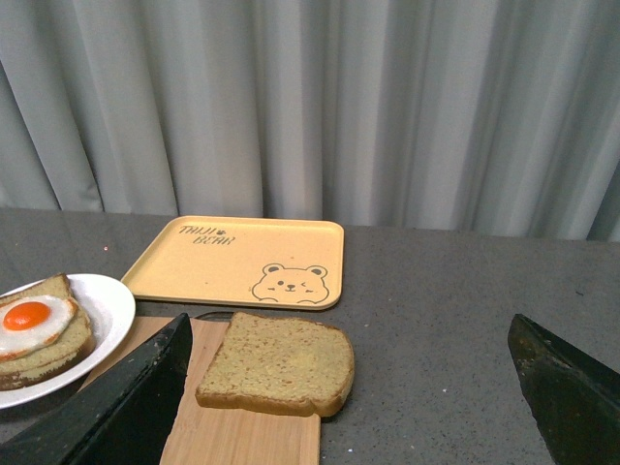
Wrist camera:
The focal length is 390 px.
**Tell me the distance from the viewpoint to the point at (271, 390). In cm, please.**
36.2cm

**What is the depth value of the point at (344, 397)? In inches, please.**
14.3in

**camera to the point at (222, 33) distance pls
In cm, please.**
55.7cm

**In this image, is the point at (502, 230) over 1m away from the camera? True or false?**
false

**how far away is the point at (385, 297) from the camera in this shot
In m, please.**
0.528m

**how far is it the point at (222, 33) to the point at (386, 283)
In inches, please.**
17.1in

